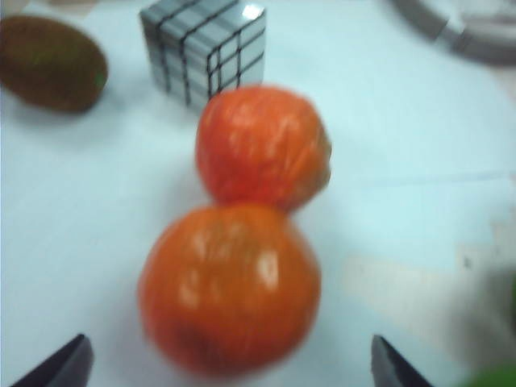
**Question:** Would it be false to say the kiwi @ (52, 66) is to the left of the silver puzzle cube @ (205, 43) from the camera's view? Answer in JSON.
**Answer:** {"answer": "no"}

**Question:** If a radar at the camera scanned the scene, which of the silver puzzle cube @ (205, 43) or the orange fruit @ (230, 284) would give the shorter echo delay? Answer in JSON.
**Answer:** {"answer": "the orange fruit"}

**Question:** Suppose the robot picks up the silver puzzle cube @ (205, 43), then the kiwi @ (52, 66). Which way does its hand move between the picks, right or left? Answer in JSON.
**Answer:** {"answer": "left"}

**Question:** Does reaching the kiwi @ (52, 66) with the camera take a longer move than reaching the orange fruit @ (230, 284)? Answer in JSON.
**Answer:** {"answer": "yes"}

**Question:** If the picture were flipped upside down, would the orange fruit @ (230, 284) be above the silver puzzle cube @ (205, 43)? Answer in JSON.
**Answer:** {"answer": "yes"}

**Question:** If this photo were rotated 180 degrees, which would then sit nearer the bottom edge, the kiwi @ (52, 66) or the orange fruit @ (230, 284)? Answer in JSON.
**Answer:** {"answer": "the kiwi"}

